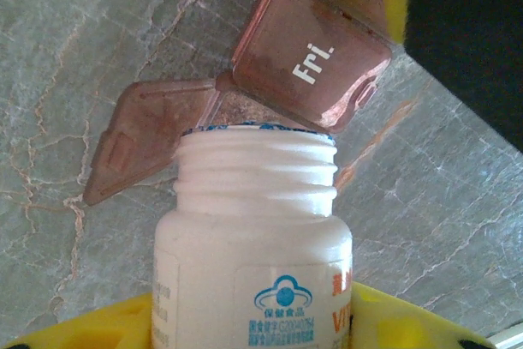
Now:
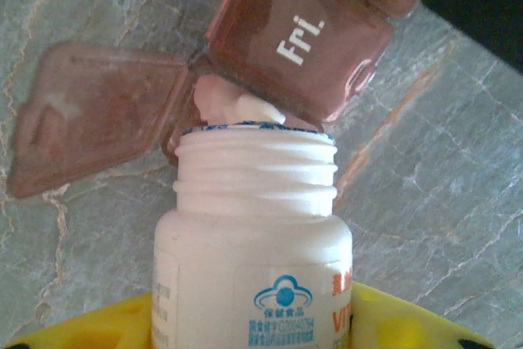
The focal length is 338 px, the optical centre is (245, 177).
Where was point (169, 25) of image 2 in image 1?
[185, 58]
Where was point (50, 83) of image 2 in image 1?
[77, 105]
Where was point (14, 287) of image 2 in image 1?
[32, 282]
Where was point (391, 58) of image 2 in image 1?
[380, 88]
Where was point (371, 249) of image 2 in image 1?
[354, 252]
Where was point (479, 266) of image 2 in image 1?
[450, 268]
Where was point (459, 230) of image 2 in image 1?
[433, 236]
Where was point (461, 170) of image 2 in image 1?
[436, 185]
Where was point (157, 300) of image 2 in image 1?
on the gripper
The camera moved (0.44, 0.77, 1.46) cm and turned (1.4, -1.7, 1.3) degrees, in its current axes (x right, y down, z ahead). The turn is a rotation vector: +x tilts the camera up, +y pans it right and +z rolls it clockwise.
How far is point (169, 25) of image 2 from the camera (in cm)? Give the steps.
Match in image 1: (185, 58)
Lens distortion: small
Corrected for the turn = (185, 58) rotated by (-1.4, 1.7, -1.3) degrees = (193, 69)
Parallax in y = 69 - 25 = 44 px
Pixels from centre = 69 - 177 = -108 px
Depth = (focal length × move down - pixels from centre × move ahead) / parallax = (338 × 0.77 - (-108) × 1.46) / 44 = (260.26 - (-157.68)) / 44 = 417.94 / 44 = 9.5 cm
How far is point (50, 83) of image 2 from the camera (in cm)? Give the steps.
Match in image 1: (77, 105)
Lens distortion: small
Corrected for the turn = (77, 105) rotated by (-1.4, 1.7, -1.3) degrees = (89, 118)
Parallax in x = 89 - 50 = 39 px
Pixels from centre = 89 - 245 = -156 px
Depth = (focal length × move right - pixels from centre × move ahead) / parallax = (338 × 0.44 - (-156) × 1.46) / 39 = (148.72 - (-227.76)) / 39 = 376.48 / 39 = 9.7 cm
